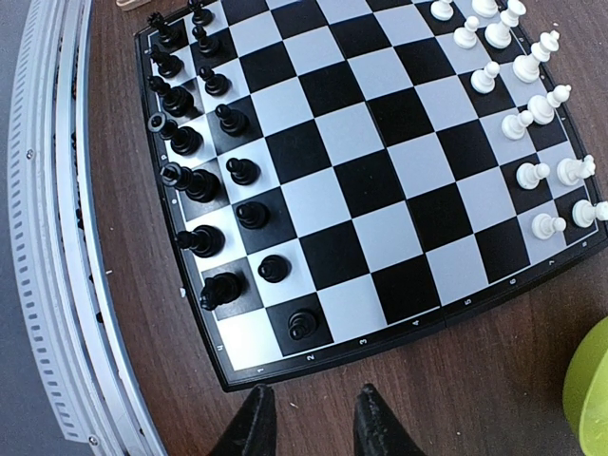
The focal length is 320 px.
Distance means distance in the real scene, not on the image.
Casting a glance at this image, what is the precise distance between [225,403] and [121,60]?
0.957 ft

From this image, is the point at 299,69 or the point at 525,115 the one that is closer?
the point at 525,115

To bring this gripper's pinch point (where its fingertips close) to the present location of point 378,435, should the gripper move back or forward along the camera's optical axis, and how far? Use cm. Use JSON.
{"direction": "back", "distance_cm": 3.0}

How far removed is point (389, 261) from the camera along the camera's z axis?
174 mm

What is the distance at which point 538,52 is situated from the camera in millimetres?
142

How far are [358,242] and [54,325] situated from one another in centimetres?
26.9

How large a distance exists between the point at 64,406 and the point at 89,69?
1.049 ft

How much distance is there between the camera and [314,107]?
0.602 feet

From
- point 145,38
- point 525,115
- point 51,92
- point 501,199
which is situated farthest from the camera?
point 51,92

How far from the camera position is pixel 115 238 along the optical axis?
0.214 m

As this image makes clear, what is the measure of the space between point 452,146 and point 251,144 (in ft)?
0.391

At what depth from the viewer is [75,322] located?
21.6 cm

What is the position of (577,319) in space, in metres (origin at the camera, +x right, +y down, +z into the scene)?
(0.193, 0.068, 0.170)

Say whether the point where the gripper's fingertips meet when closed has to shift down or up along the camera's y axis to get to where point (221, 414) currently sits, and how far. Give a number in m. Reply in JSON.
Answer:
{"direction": "down", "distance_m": 0.080}

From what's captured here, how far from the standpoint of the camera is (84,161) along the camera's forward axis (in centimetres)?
22.2

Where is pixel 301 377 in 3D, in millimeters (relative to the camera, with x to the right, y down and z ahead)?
(-5, 97, 192)

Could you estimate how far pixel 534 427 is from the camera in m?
0.168

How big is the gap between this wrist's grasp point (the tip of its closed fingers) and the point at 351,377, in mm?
108

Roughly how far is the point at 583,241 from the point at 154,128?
27.1 cm

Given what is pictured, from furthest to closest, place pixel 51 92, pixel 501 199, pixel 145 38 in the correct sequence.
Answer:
pixel 51 92
pixel 145 38
pixel 501 199

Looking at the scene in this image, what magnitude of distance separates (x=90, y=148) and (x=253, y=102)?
0.153 metres

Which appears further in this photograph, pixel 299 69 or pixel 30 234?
pixel 30 234

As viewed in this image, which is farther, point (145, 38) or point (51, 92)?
point (51, 92)

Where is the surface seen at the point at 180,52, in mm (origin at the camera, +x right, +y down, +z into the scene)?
(-94, -126, 199)

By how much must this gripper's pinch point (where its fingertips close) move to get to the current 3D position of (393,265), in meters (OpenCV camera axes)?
(0.045, -0.033, 0.081)

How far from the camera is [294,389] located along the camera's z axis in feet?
0.630

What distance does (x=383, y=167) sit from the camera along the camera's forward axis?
0.581 ft
